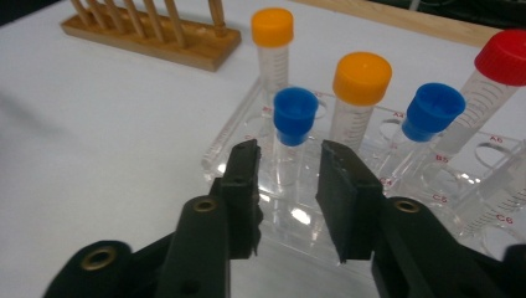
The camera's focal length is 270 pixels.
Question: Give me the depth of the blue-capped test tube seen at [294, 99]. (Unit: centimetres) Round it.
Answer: Approximately 10 cm

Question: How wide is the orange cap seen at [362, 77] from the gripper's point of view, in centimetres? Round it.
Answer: Approximately 2 cm

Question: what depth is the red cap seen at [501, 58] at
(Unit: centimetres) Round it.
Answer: Approximately 10 cm

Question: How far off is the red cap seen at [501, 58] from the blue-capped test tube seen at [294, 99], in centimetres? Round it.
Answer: Approximately 8 cm

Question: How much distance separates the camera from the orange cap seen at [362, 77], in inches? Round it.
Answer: Approximately 4 in

